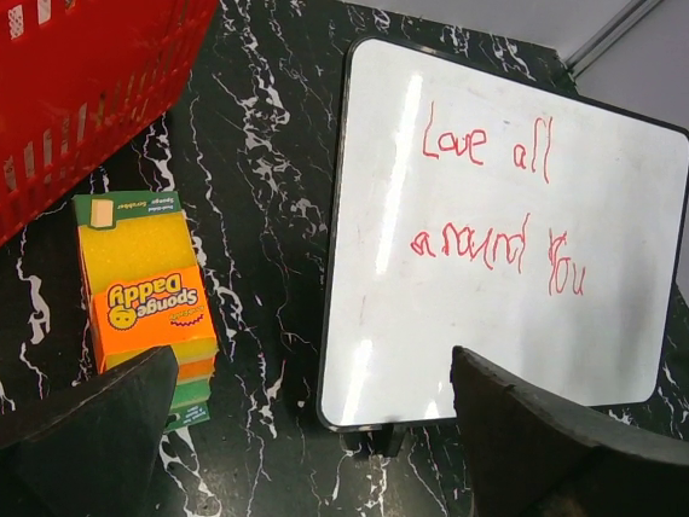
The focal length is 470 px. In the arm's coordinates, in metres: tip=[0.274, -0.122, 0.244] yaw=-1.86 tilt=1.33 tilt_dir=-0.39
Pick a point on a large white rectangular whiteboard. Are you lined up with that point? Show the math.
Large white rectangular whiteboard: pixel (508, 220)
Where the gripper would land if lowered vertically: (189, 444)
Gap right in the picture ≈ 0.230 m
Gap up in the picture ≈ 0.186 m
Picture right, in the arm's axes = (cos(yaw), sin(yaw)) = (cos(-1.86), sin(-1.86)) = (-0.285, -0.958)
Picture up, in the arm's axes = (-sin(yaw), cos(yaw)) = (0.958, -0.285)
Move = gap right × picture right + gap up × picture up = 0.230 × (-0.285, -0.958) + 0.186 × (0.958, -0.285) = (0.113, -0.273) m
Target = tip + move = (0.274, -0.122) + (0.113, -0.273) = (0.387, -0.395) m
Distance to move = √(0.113² + (-0.273)²) = 0.295 m
Lined up (within 0.02 m)? 0.295 ≥ 0.02, so no
